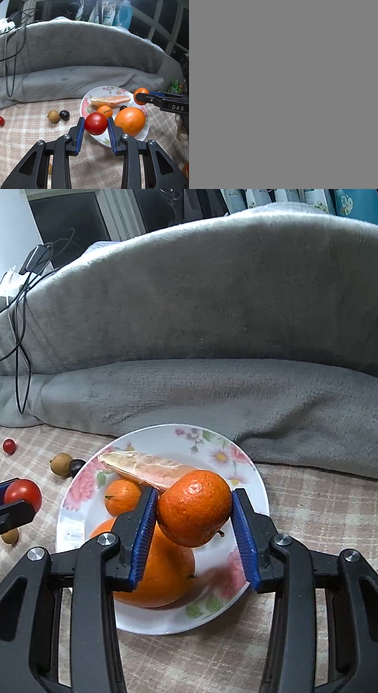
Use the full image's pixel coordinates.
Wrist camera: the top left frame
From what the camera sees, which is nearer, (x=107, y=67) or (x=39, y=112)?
(x=39, y=112)

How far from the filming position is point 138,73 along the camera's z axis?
30.1 cm

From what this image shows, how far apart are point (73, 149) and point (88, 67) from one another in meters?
0.218

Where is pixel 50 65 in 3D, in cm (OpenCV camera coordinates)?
(-12.1, -8.0, 21.4)

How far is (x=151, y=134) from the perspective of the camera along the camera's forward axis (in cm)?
20.0

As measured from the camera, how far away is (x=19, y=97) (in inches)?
7.04

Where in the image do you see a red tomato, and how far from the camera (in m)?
[95, 123], 0.105 m

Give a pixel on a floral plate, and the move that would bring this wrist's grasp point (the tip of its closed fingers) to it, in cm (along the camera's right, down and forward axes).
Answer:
[106, 89], offset (3.3, -5.3, 12.9)

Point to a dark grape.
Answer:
[123,108]

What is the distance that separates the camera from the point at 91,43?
0.209 m

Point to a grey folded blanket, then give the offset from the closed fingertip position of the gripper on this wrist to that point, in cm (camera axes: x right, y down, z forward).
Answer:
(71, 57), offset (-6.3, -13.7, 9.3)

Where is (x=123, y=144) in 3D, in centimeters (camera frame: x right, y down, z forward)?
(2.7, 4.5, 6.9)

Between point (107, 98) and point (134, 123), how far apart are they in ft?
0.308

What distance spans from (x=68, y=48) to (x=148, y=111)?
319 millimetres

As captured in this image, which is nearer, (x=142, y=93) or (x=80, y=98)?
(x=142, y=93)

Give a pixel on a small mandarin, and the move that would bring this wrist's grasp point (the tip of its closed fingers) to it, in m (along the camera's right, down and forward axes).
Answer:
(104, 111), offset (0.021, -0.001, 0.064)

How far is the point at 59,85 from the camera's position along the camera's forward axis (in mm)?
211

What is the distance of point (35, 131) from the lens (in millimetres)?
156

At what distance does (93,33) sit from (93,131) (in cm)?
21.9

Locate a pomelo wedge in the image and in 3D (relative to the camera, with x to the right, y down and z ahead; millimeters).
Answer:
(110, 100), at (39, 14, 217)

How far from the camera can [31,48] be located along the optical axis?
160 millimetres

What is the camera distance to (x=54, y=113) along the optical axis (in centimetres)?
17.9

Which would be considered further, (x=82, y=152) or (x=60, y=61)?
(x=60, y=61)
